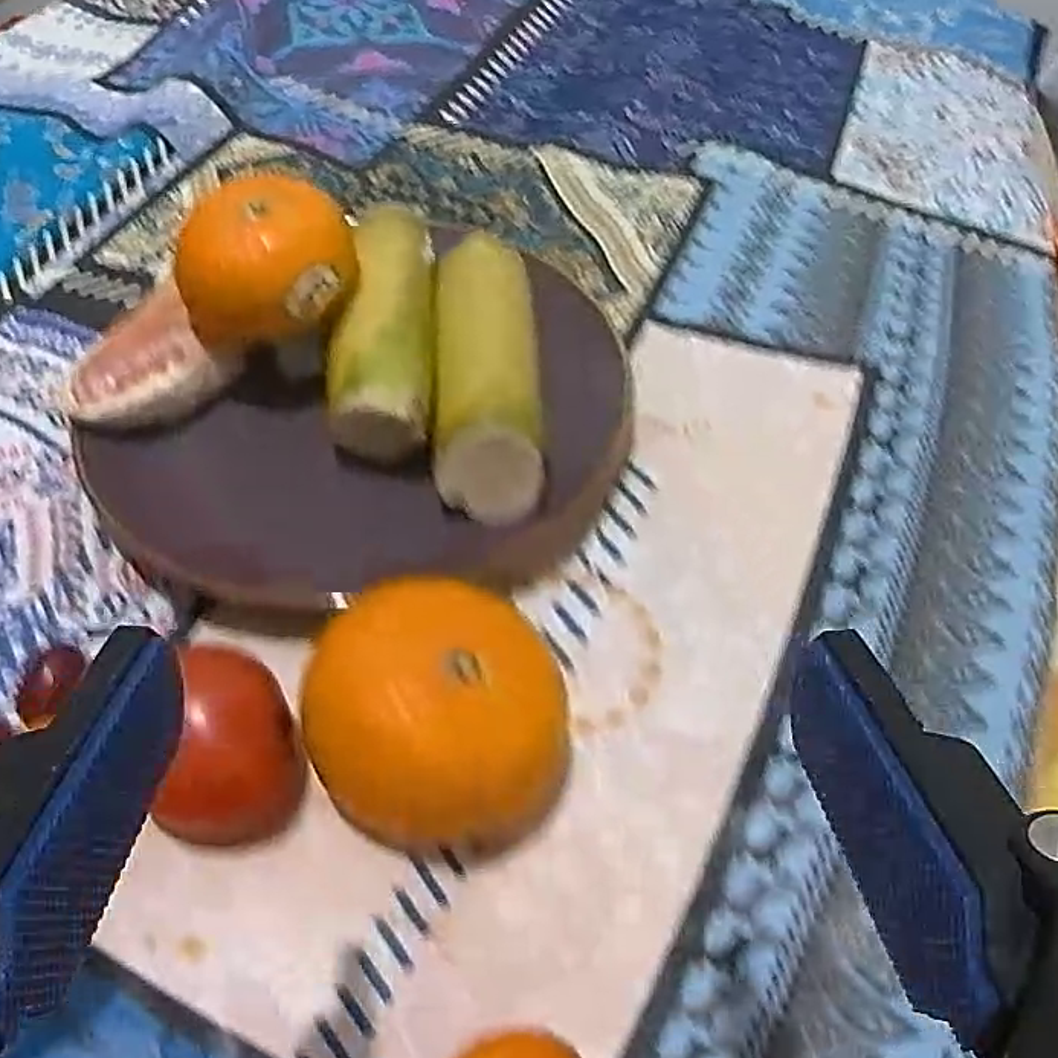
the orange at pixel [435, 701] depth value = 21 cm
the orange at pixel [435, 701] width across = 6 cm
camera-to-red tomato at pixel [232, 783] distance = 21 cm
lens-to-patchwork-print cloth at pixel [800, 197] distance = 44 cm
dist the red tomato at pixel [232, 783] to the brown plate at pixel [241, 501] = 11 cm
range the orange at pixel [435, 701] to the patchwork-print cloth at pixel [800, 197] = 33 cm
